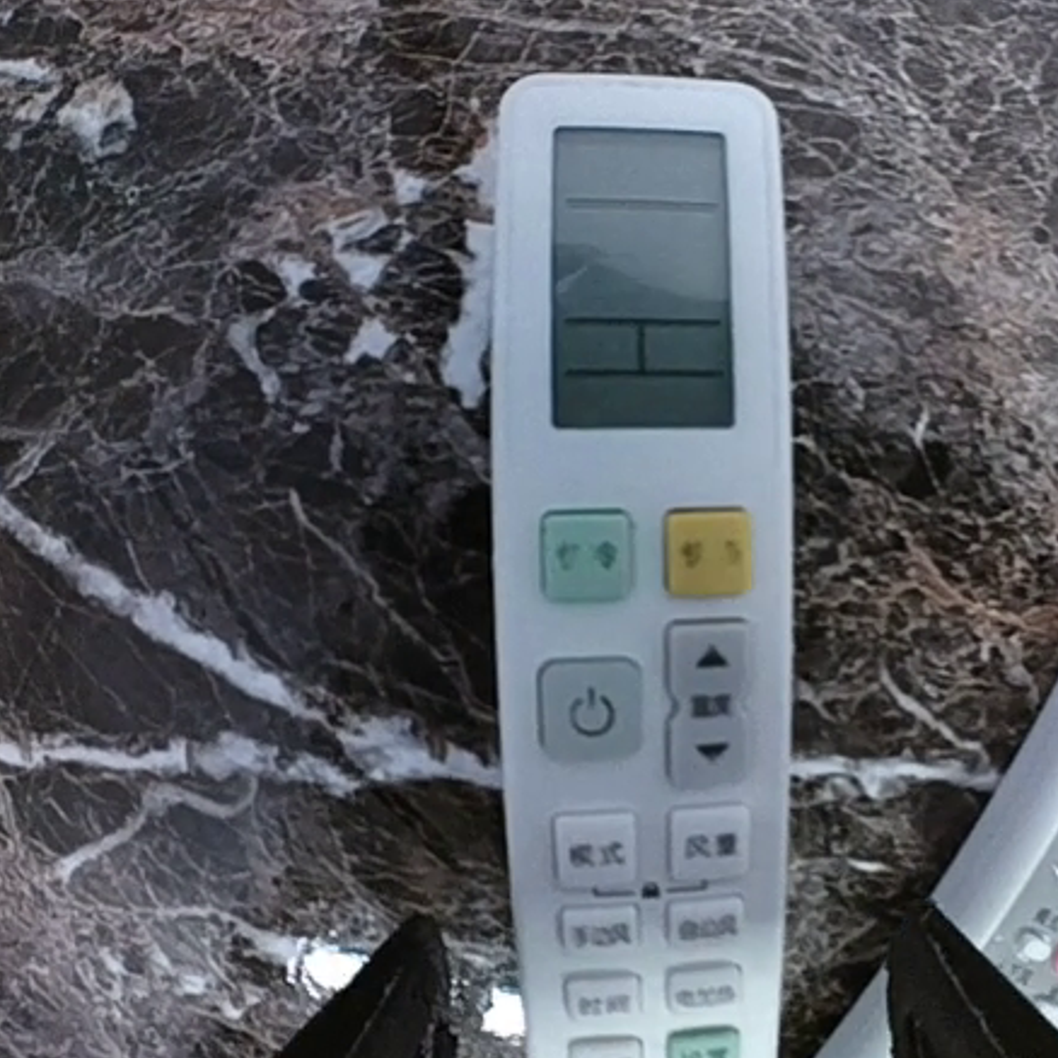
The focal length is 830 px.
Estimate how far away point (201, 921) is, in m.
0.107
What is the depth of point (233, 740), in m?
0.107
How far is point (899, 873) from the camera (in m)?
0.122
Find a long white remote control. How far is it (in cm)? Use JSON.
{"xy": [638, 305], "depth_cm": 9.4}
